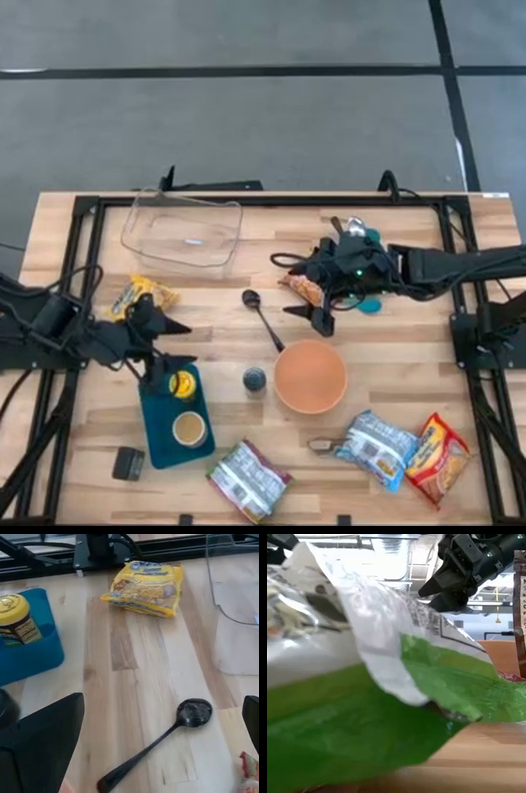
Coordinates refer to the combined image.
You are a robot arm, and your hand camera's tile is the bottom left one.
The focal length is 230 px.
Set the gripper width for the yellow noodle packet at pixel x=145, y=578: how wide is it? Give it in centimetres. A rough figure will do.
13cm
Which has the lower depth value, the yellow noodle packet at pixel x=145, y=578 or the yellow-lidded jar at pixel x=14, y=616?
the yellow-lidded jar
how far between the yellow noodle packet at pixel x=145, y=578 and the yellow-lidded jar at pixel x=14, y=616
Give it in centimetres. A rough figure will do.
24cm
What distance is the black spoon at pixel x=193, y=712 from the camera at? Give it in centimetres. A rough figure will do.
30cm
